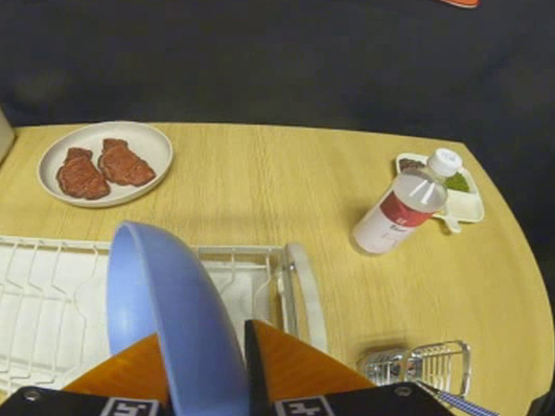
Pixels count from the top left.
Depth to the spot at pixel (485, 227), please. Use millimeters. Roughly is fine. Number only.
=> 484
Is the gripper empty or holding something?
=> Holding something
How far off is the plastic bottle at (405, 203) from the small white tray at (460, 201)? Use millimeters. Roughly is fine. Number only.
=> 233
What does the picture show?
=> A gripper holds a blue dish over a white wire rack on a wooden table, with a plate of meat-like pieces, a bottle, a small tray and a wire basket nearby.
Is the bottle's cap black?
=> No, the bottle's cap is white.
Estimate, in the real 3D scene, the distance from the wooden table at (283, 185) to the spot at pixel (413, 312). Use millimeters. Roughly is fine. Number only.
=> 255
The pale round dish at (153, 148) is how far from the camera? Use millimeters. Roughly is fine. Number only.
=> 444
